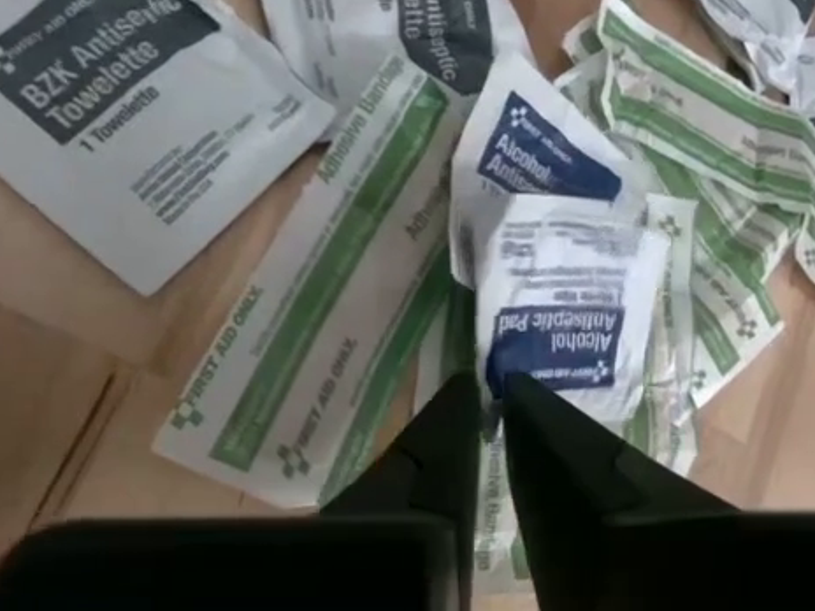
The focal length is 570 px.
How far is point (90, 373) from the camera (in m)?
0.090
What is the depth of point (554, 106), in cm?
12.1
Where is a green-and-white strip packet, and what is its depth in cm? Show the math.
Pixel: (274, 424)
Edge pixels: (240, 487), (461, 113)
Apparent span = sqrt((461 - 240)^2 + (487 - 113)^2) = 434 px
Physical span: about 8.1 cm
Distance = focal length * physical span / apparent span = 570 * 8.1 / 434 = 10.6 cm
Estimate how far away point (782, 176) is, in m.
0.159
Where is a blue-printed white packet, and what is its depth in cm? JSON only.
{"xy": [569, 267], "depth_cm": 11.4}
